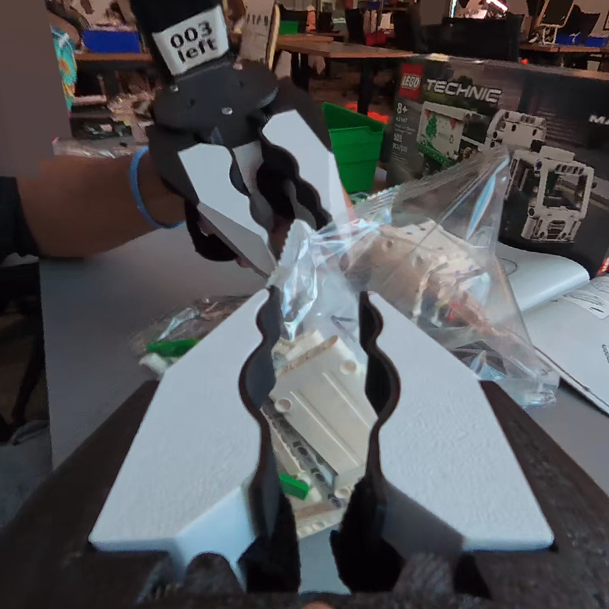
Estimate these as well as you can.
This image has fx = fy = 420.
Operator: Camera distance of the spot at [29, 341], in centimeters? Answer in JSON.
Robot: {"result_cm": 147.3}
Operator: What's the distance from my viewpoint to the spot at [587, 166], in centimeters? Answer in JSON.
Robot: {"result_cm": 44.0}
Operator: Report the depth value at the spot at [142, 560]. In centimeters, please. Answer in JSON.
Robot: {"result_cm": 5.9}
Operator: The spot at [493, 302] — depth, in centimeters? Answer in JSON.
Robot: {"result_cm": 16.4}
Operator: Say the depth of the spot at [432, 265]. In centimeters, please. Answer in JSON.
Robot: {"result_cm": 16.3}
Operator: Is the spot at [328, 47] located more distant from the camera compared to the spot at [308, 273]? Answer in JSON.
Robot: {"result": true}
Operator: I'm wondering how far the spot at [432, 265] is from the spot at [308, 273]. In centimeters, please. Answer in JSON.
Robot: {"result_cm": 4.9}
Operator: So how far is the spot at [29, 341] from the spot at [493, 302], in centimeters? Answer in JSON.
Robot: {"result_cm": 165.1}
